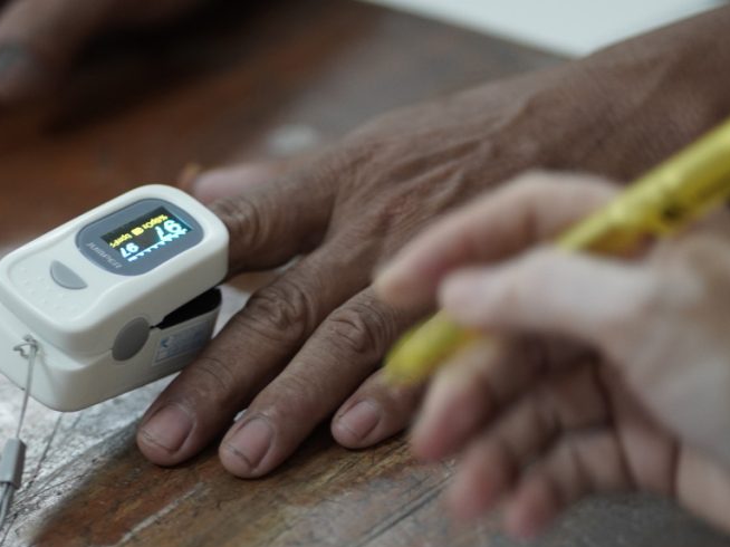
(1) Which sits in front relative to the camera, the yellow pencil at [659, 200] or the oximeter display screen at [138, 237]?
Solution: the yellow pencil
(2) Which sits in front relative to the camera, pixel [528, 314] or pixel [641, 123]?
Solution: pixel [528, 314]
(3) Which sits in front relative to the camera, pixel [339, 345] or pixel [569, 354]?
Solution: pixel [569, 354]
